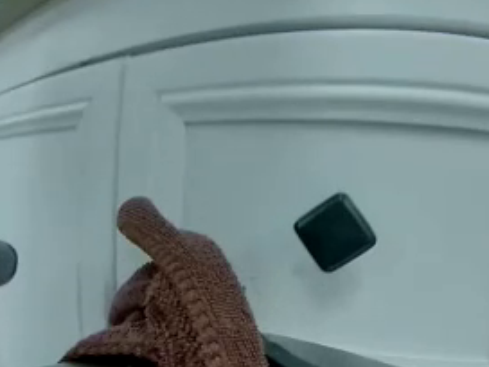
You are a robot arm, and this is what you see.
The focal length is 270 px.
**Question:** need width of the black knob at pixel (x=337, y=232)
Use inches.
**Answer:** 1.1 inches

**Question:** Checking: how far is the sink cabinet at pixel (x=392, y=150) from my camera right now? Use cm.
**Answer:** 11.7 centimeters

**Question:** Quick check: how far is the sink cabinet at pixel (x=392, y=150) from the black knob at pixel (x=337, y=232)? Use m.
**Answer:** 0.050 meters

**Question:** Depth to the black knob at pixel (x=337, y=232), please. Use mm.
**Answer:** 114 millimeters

